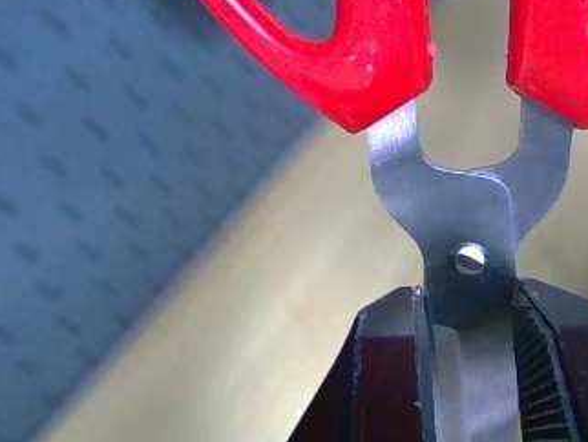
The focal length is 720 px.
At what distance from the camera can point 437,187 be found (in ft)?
0.322

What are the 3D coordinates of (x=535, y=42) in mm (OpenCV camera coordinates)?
(30, -22, 88)

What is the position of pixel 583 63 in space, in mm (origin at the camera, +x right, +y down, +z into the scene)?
(37, -20, 88)

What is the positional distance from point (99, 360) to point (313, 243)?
0.124 meters

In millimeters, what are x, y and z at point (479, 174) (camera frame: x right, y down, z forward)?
(26, -6, 97)

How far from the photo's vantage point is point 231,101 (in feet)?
1.321

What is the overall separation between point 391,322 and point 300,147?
37.3 centimetres

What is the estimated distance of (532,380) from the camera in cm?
8.3

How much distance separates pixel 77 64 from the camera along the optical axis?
302 millimetres

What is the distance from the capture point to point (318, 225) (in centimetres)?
40.7

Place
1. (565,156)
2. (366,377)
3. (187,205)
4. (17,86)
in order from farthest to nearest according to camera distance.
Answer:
(187,205) > (17,86) > (565,156) > (366,377)

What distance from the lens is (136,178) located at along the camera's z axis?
1.178ft

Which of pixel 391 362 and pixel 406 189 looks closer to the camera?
pixel 391 362

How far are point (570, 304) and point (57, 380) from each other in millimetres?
315

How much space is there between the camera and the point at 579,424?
2.55 inches

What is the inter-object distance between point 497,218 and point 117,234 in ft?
0.941

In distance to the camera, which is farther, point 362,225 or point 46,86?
point 362,225

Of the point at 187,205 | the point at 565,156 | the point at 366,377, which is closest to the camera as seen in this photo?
the point at 366,377

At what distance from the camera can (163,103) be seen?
0.356 metres

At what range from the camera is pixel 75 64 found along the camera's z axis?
30.2 cm

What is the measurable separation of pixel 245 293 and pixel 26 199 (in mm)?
119

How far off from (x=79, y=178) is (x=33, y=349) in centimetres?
8.1

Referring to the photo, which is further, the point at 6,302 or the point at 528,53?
the point at 6,302
